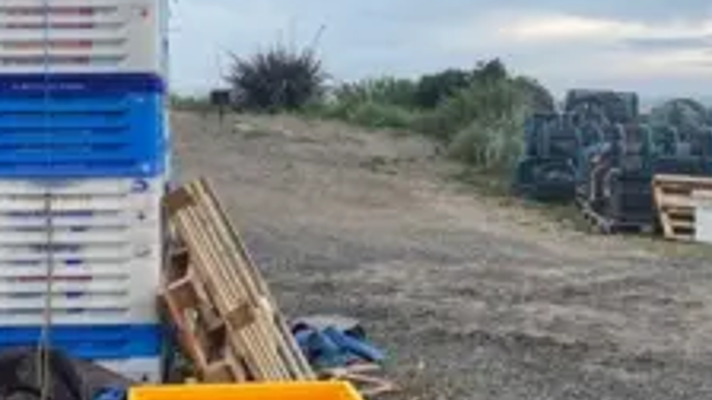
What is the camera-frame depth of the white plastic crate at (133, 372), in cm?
566.0
